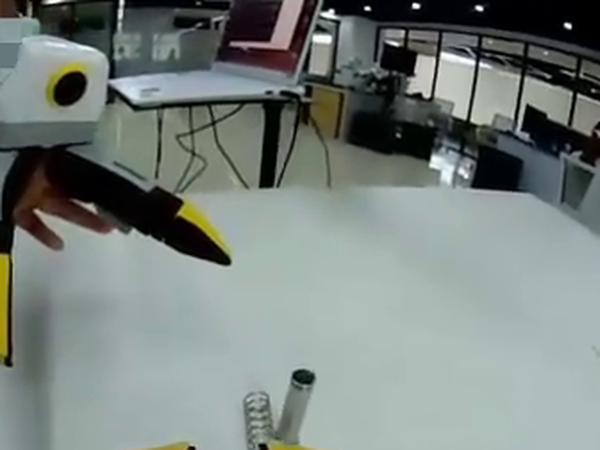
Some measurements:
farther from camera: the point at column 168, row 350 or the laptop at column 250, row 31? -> laptop at column 250, row 31
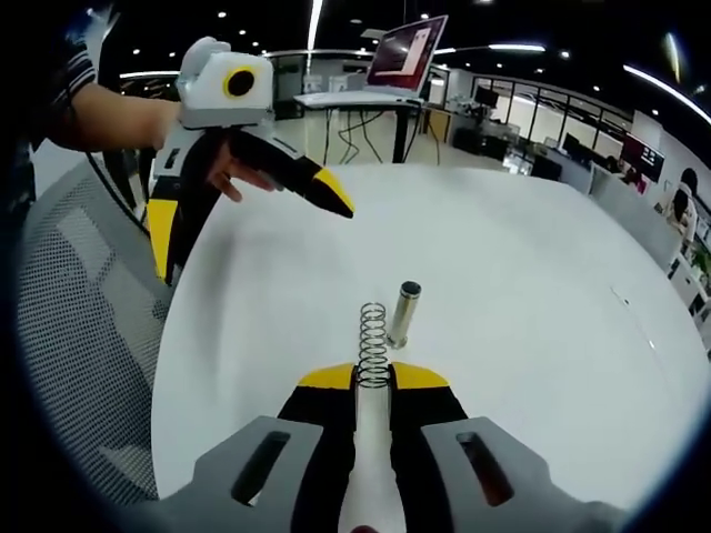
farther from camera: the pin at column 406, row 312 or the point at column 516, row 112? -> point at column 516, row 112
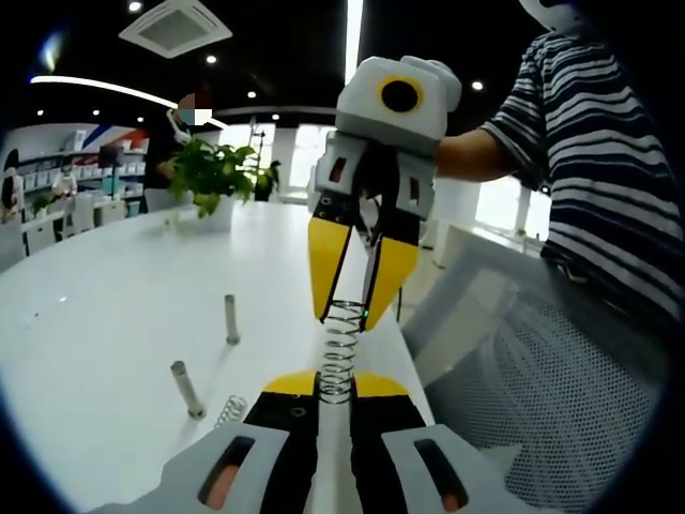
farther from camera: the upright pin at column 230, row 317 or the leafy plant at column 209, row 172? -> leafy plant
